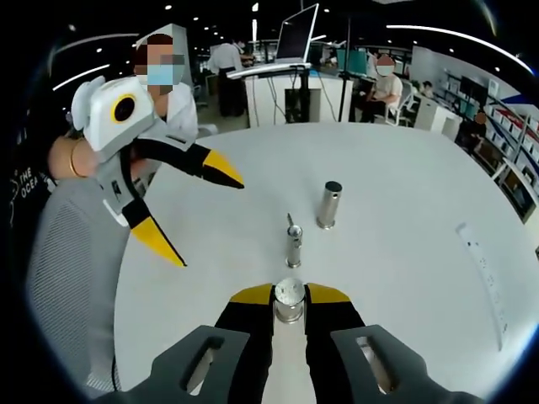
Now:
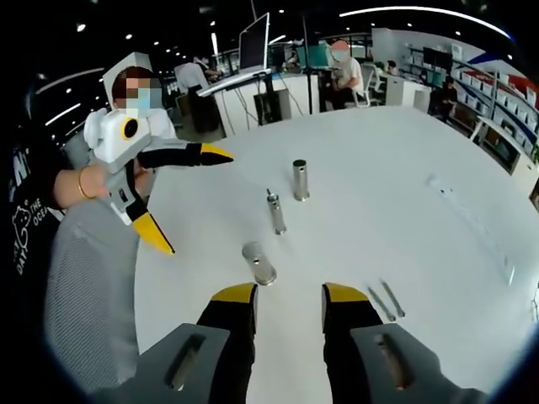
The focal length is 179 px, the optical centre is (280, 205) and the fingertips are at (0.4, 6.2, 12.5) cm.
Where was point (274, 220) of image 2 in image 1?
[289, 252]
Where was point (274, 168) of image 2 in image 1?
[299, 181]
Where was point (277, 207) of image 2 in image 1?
[298, 245]
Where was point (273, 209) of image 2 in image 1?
[293, 245]
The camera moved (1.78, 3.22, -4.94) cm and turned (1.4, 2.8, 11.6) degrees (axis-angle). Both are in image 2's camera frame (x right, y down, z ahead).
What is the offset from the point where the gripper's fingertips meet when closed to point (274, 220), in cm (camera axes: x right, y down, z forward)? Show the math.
Same point in image 1: (289, 252)
Lens distortion: small
With the camera's turn undone = (289, 252) rotated by (-1.4, -2.8, -11.6) degrees = (290, 255)
Disparity in y = 255 - 220 = 35 px
Pixels from centre = 255 - 205 = 50 px
Depth = (focal length · move down - pixels from centre · move ahead) / disparity = (179 · 3.22 - 50 · (-4.94)) / 35 = (576.38 - (-247)) / 35 = 823.38 / 35 = 23.5 cm
Right of the camera = (x - centre x) · depth / focal length = (274 - 280) · 23.5 / 179 = -0.8 cm
Down from the camera = (y - centre y) · depth / focal length = (220 - 205) · 23.5 / 179 = 2.0 cm
From the fingertips = (right, down, depth) - fingertips = (-0.8, 2.0, 23.5) - (0.4, 6.2, 12.5) = (-1.2, -4.2, 11.0) cm
Is that point where the fingertips would close? no
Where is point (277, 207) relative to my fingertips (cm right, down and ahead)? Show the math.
Same point in image 1: (298, 245)
Lens distortion: small
With the camera's turn undone = (298, 245) rotated by (-1.4, -2.8, -11.6) degrees = (297, 246)
Disparity in y = 246 - 207 = 39 px
Pixels from centre = 246 - 205 = 41 px
Depth = (focal length · move down - pixels from centre · move ahead) / disparity = (179 · 3.22 - 41 · (-4.94)) / 39 = (576.38 - (-202.54)) / 39 = 778.92 / 39 = 20.0 cm
Right of the camera = (x - centre x) · depth / focal length = (277 - 280) · 20.0 / 179 = -0.3 cm
Down from the camera = (y - centre y) · depth / focal length = (207 - 205) · 20.0 / 179 = 0.2 cm
From the fingertips = (right, down, depth) - fingertips = (-0.3, 0.2, 20.0) - (0.4, 6.2, 12.5) = (-0.7, -6.0, 7.5) cm
Is that point where the fingertips would close? no
